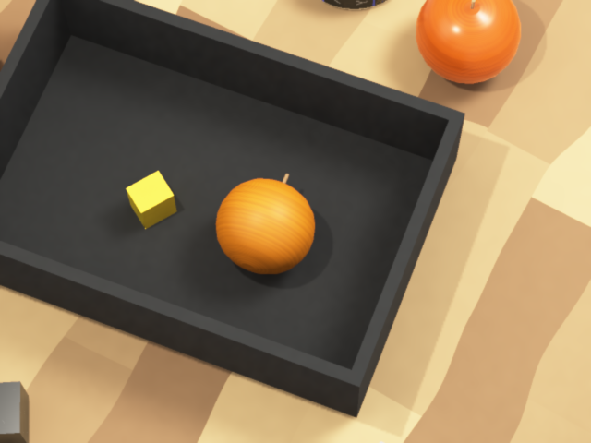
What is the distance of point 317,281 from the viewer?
1.137m

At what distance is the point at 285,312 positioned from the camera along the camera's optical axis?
1.129 meters

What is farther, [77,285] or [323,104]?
[323,104]

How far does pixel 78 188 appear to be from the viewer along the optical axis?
116.4cm

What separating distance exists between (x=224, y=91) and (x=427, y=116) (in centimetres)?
16.1

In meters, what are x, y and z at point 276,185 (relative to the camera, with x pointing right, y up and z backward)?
(-0.012, 0.023, -1.100)

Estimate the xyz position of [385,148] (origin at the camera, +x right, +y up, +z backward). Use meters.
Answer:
(0.063, 0.051, -1.173)

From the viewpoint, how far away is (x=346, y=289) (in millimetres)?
1135

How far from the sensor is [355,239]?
1.148 m

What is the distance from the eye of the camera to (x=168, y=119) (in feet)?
3.881

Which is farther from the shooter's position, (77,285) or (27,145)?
(27,145)

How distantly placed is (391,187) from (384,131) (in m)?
0.040

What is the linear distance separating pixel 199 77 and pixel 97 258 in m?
0.152

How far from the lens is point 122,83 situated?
1.194 metres

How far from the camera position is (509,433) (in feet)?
3.609

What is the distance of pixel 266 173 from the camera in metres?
1.167

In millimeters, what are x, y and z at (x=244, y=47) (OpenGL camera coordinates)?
(-34, 117, -1122)

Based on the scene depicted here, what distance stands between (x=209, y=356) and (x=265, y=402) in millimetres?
49

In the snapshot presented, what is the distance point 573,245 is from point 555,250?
0.013 metres

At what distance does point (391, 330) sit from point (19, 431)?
255 millimetres
